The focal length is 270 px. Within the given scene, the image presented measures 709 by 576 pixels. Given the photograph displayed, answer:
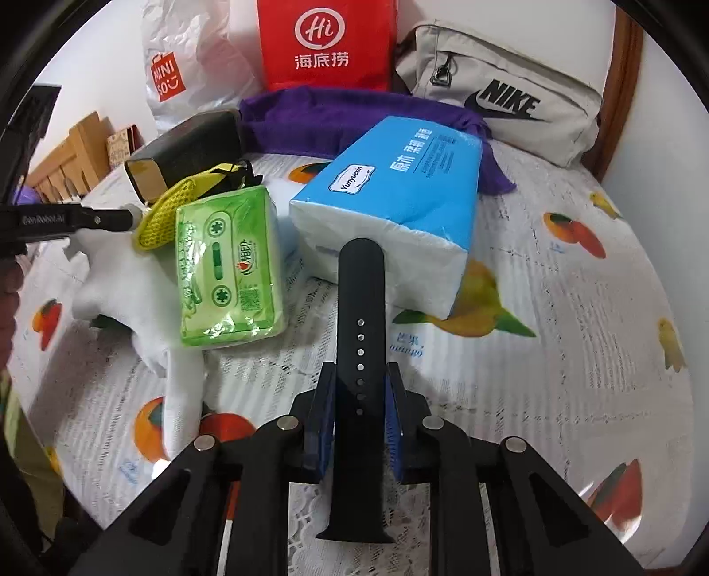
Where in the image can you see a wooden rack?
(75,151)

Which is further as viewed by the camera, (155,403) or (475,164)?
(475,164)

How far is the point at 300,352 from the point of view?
0.442 ft

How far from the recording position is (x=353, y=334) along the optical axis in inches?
4.46

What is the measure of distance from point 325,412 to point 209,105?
0.540 m

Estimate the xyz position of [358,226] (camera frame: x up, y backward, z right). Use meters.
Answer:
(0.033, -0.118, -0.001)

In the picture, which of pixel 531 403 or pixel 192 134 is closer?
pixel 531 403

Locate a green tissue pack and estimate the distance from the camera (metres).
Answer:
[226, 262], 0.114 metres

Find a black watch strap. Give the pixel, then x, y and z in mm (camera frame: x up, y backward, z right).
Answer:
[360,310], at (-4, -116, 0)

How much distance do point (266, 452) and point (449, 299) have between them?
0.107 metres

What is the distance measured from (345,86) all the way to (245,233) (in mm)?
420

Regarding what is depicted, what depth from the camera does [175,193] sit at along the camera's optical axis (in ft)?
0.388

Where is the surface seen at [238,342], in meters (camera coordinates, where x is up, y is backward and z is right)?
(-0.019, -0.116, -0.056)

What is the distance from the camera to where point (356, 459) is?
0.096 m

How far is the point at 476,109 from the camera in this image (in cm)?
31.1

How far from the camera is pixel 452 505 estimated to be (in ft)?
0.153

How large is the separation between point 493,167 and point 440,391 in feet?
0.756

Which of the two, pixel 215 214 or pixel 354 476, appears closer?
pixel 354 476

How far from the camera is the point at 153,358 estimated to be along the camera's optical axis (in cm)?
11.1

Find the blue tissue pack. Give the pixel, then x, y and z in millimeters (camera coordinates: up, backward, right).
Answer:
(399,191), at (52, -120, 18)

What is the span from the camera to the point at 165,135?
0.195 m
